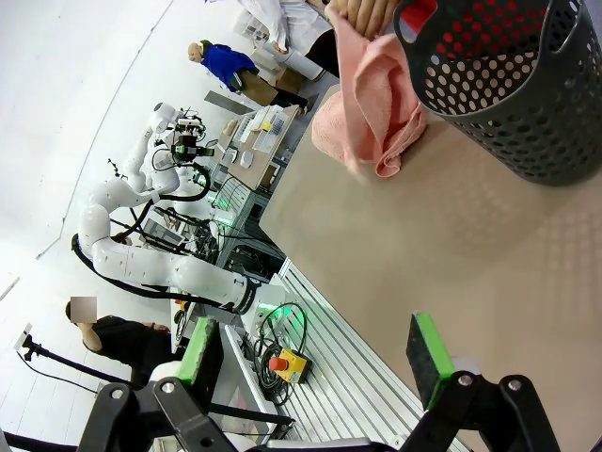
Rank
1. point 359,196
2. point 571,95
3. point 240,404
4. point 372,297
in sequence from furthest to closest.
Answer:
point 240,404
point 359,196
point 372,297
point 571,95

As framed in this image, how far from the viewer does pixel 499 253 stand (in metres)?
0.410

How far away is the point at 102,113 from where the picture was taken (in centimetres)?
297.1

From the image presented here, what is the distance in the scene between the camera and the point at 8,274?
235.5 cm

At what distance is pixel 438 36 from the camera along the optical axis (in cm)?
38.0

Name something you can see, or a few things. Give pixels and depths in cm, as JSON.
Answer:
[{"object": "towel", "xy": [372, 107], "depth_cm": 60.0}, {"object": "basket", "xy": [499, 79], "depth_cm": 41.4}]

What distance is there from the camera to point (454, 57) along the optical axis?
1.301 ft

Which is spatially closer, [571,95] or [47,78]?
[571,95]

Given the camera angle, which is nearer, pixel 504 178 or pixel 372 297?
pixel 504 178

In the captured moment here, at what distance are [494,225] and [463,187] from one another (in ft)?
0.323

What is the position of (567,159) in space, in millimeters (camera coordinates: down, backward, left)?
(-82, -294, -300)

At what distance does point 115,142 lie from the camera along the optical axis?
3131 millimetres

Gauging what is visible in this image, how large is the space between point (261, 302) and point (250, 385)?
282 millimetres

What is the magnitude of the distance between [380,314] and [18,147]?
4021mm

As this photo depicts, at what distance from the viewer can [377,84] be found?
22.70 inches

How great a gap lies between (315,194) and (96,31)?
338.8 centimetres

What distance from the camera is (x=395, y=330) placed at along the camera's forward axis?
20.33 inches

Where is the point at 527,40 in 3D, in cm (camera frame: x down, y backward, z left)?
(-27.7, -35.5, -32.4)
